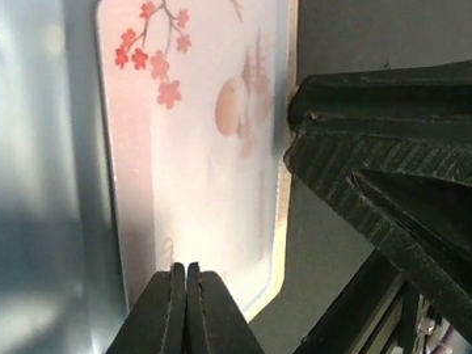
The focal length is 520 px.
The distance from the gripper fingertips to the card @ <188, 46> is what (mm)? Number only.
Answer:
47
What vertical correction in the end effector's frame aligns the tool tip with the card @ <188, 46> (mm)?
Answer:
up by 41
